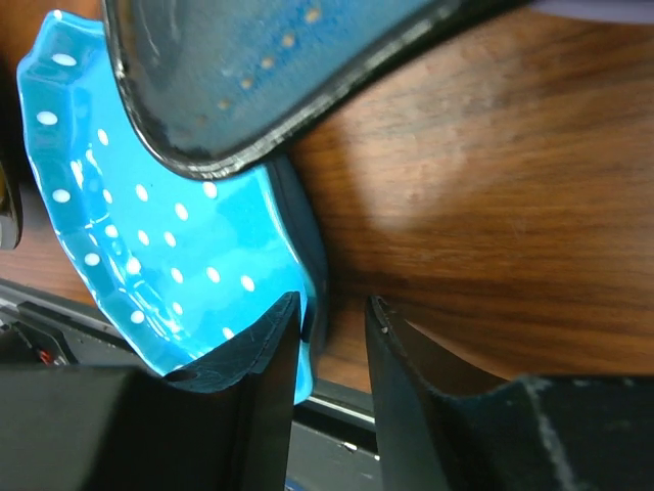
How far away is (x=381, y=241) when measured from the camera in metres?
0.140

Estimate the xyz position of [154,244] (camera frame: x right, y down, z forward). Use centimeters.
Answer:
(-9.7, -0.4, 21.4)

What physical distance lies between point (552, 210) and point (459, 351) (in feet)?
0.200

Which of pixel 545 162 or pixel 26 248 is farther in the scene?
pixel 26 248

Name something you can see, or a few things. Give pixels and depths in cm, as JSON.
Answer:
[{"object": "blue dotted plate", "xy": [153, 235], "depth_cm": 21.1}, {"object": "blue star-shaped plate", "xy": [266, 61], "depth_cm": 6.5}]

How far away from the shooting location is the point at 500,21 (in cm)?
9.3

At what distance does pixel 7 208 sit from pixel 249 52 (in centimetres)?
32.2

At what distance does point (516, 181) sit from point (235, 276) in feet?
0.418

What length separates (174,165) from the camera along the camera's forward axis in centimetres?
6.0

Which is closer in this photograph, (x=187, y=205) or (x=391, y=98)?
(x=391, y=98)

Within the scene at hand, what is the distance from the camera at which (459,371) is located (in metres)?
0.077

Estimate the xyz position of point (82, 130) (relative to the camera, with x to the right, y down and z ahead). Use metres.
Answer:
(-0.129, -0.062, 0.202)

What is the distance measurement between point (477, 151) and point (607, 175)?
3.1cm

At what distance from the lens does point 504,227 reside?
11.4 centimetres

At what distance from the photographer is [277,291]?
172 mm

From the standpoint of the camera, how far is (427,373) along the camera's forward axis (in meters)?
0.075

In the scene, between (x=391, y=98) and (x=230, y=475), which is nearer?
(x=230, y=475)

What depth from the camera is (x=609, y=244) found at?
10.0 cm
